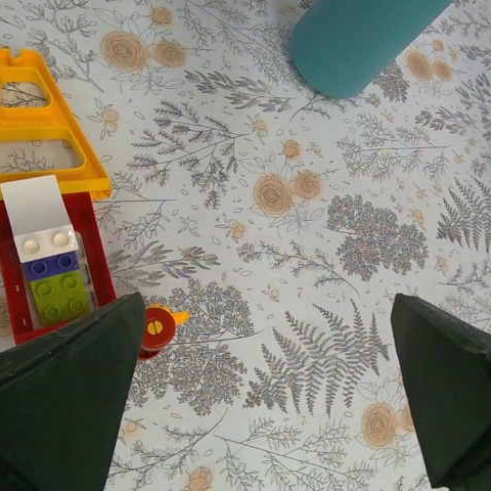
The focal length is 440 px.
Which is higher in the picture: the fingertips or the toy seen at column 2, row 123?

the toy seen at column 2, row 123

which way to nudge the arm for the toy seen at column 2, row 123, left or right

left

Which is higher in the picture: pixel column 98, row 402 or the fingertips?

the fingertips

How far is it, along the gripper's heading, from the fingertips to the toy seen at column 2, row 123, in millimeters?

190

